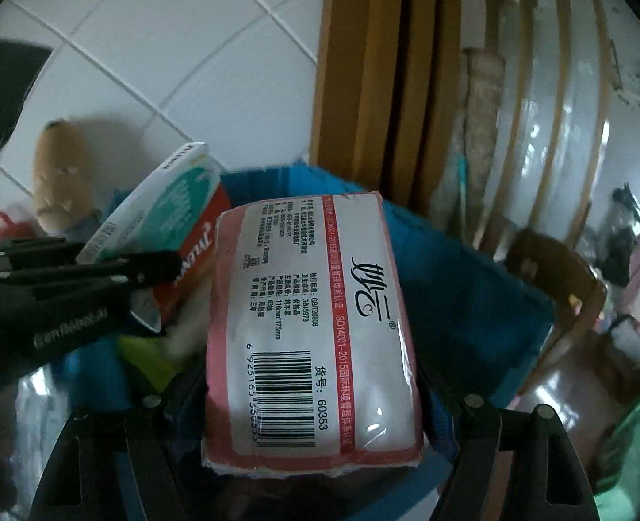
- the pink-and-white tissue pack at (310,323) camera distance: 3.4 in
- the spot at (393,239) camera distance: 15.1 in
- the spot at (287,315) camera distance: 3.5 in
- the spot at (483,184) camera distance: 38.6 in
- the spot at (326,56) camera distance: 22.6 in
- the spot at (180,113) camera distance: 23.3 in
